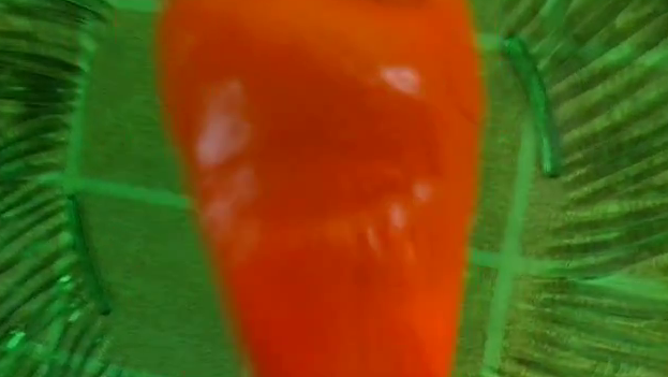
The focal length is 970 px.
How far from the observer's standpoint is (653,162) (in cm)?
17.4

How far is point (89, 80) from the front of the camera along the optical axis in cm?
20.4

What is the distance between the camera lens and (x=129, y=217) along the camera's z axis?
0.205 meters

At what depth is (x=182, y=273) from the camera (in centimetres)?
20.3

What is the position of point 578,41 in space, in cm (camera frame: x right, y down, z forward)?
(4.3, -2.6, 17.6)

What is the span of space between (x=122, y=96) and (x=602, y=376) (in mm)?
110

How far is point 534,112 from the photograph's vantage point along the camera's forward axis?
0.591 ft

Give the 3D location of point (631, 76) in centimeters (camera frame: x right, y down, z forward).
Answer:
(5.1, -1.9, 17.4)

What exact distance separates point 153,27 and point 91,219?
43 millimetres

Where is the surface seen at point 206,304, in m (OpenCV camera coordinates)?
(-0.027, 0.024, 0.202)

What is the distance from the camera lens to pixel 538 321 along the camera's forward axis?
0.183 meters

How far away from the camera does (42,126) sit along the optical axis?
207 millimetres

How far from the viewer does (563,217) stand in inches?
7.11

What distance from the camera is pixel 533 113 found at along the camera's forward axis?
180 millimetres

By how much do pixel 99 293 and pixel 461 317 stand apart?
7.8 cm

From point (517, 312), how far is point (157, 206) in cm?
7.7

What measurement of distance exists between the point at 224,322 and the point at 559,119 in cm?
7.8

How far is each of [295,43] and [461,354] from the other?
7.0 centimetres
